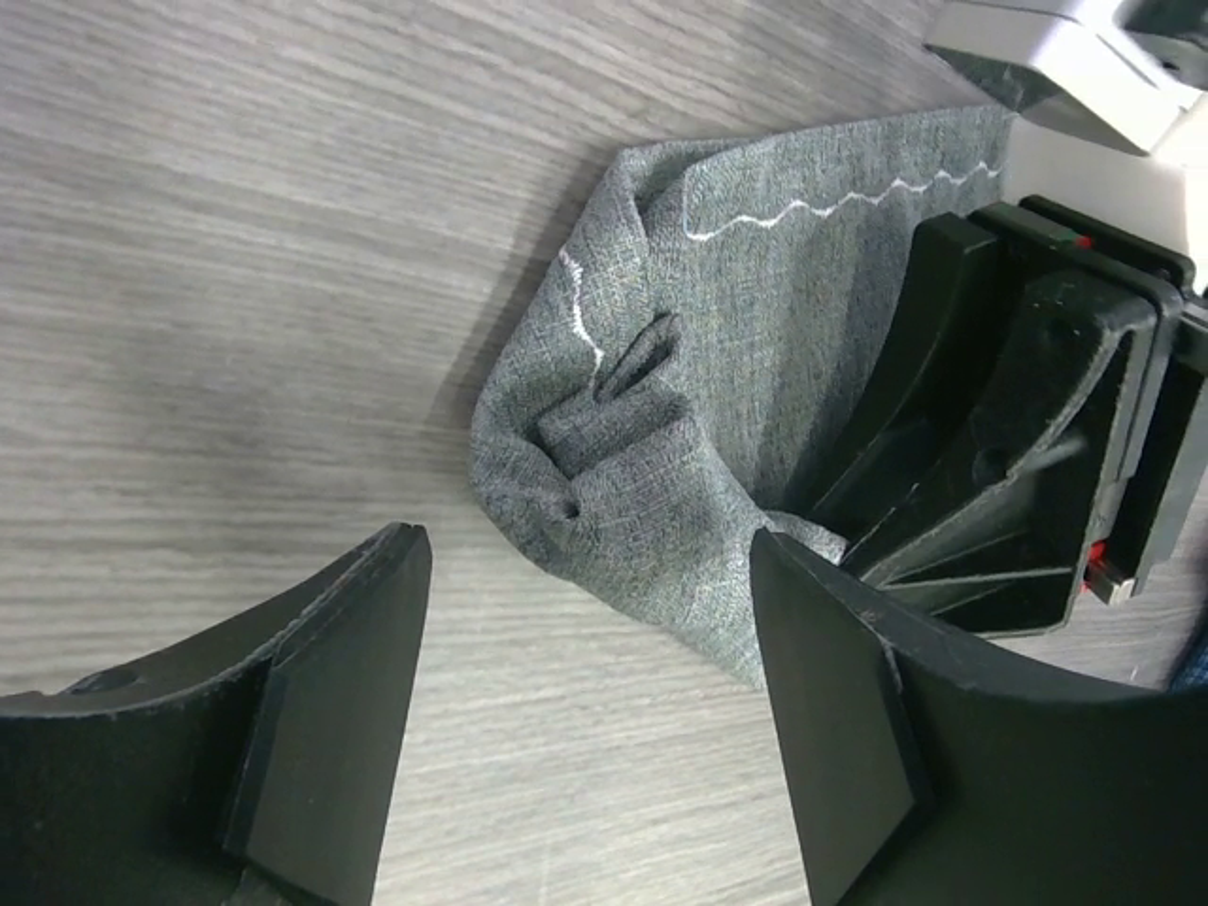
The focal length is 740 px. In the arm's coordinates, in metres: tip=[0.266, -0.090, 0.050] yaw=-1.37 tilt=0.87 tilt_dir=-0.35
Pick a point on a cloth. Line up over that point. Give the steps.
Cloth: at (689, 357)
Where the gripper would land: (554, 531)
Offset right in the picture ≈ 0.053 m
Offset up in the picture ≈ 0.036 m
Picture right, in the arm's axes = (cos(yaw), sin(yaw)) = (cos(-1.37), sin(-1.37)) = (0.199, -0.980)
Picture up, in the arm's axes = (-sin(yaw), cos(yaw)) = (0.980, 0.199)
Move = offset right × picture right + offset up × picture up = 0.053 × (0.199, -0.980) + 0.036 × (0.980, 0.199) = (0.046, -0.045) m
New position = tip + move = (0.266, -0.090) + (0.046, -0.045) = (0.312, -0.135) m
Distance to move = √(0.046² + (-0.045)²) = 0.064 m
Lined up before moving (within 0.02 m)? 0.064 ≥ 0.02, so no
